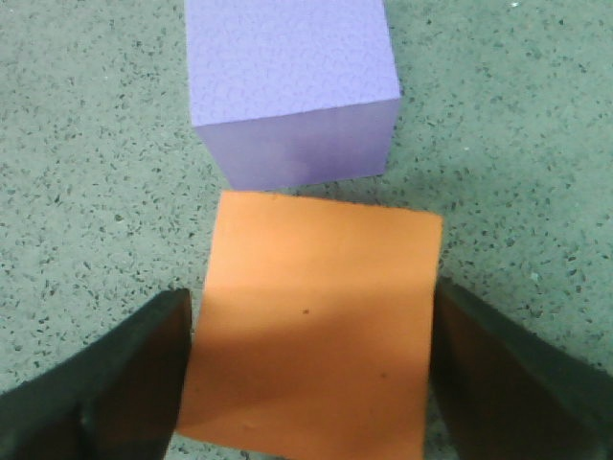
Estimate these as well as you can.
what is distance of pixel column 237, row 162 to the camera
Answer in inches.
6.3 inches

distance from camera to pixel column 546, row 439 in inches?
2.5 inches

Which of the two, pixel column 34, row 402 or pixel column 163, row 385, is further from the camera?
Pixel column 163, row 385

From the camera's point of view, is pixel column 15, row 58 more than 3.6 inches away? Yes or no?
Yes

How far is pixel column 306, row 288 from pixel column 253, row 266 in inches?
0.6 inches

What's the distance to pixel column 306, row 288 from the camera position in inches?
4.6 inches

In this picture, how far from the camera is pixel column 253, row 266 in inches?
4.7 inches

